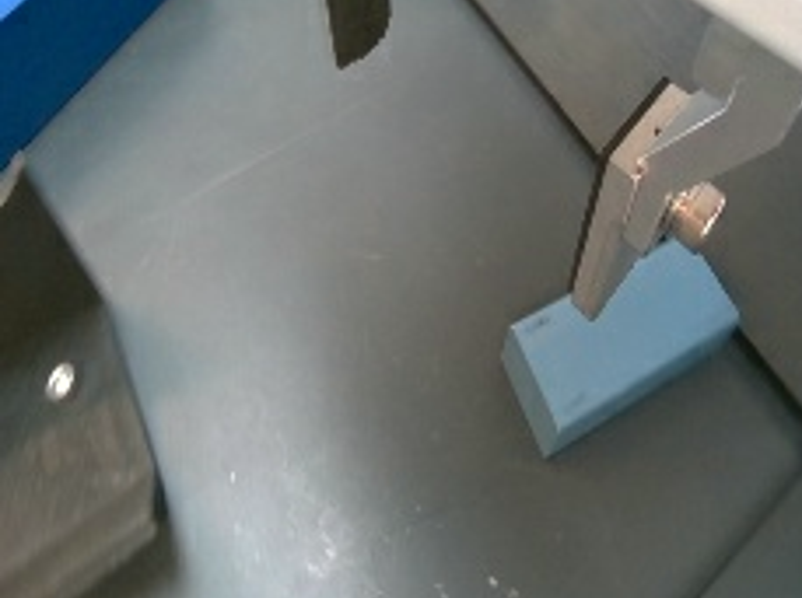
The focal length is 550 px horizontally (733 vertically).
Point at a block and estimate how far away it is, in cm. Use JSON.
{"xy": [572, 375], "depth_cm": 22.8}
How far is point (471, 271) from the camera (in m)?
0.279
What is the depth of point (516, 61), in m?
0.351
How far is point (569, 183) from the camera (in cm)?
30.9
